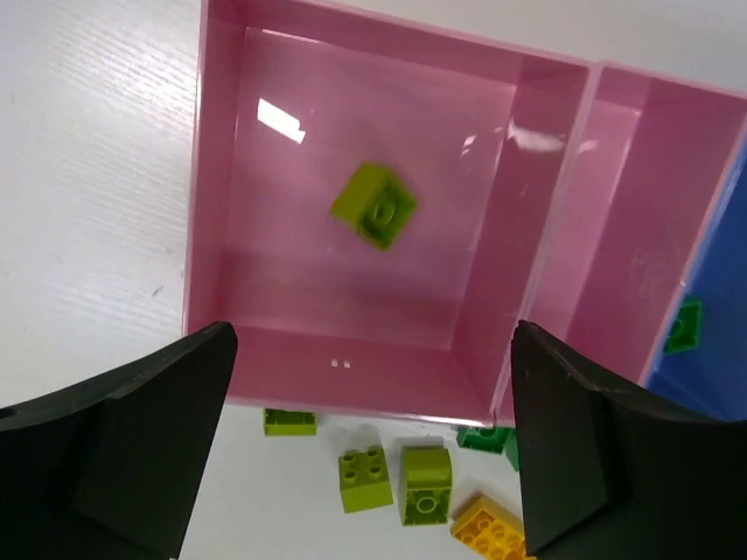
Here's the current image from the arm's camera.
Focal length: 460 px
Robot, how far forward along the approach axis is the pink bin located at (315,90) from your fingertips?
~0.141 m.
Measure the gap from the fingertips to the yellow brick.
~0.240 m.
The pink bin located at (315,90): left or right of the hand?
Left.
